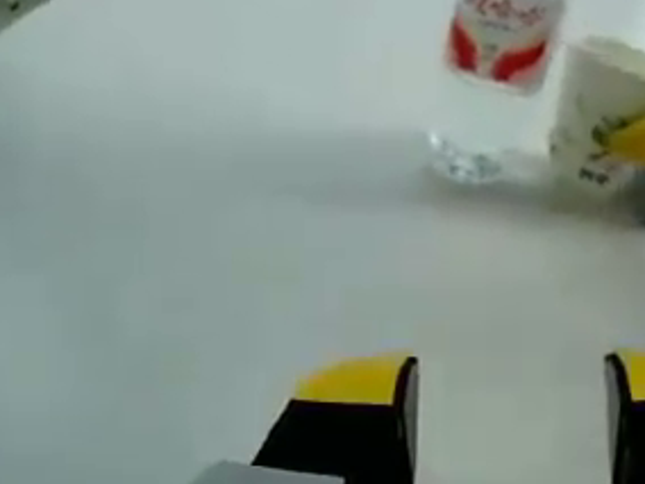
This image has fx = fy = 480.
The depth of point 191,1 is 40.9 cm.
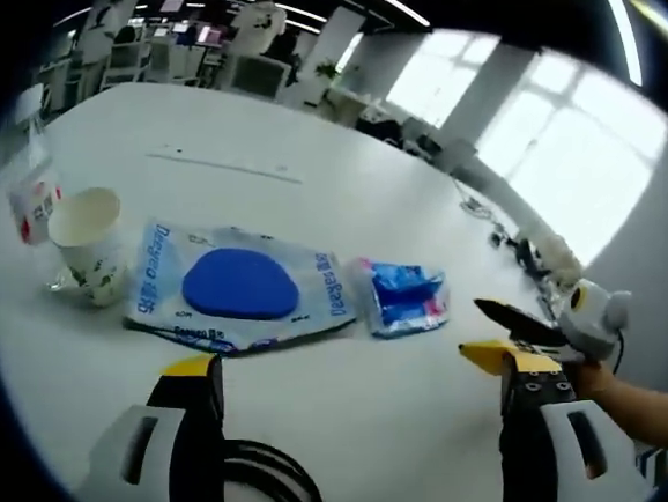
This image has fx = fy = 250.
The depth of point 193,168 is 32.4 cm.
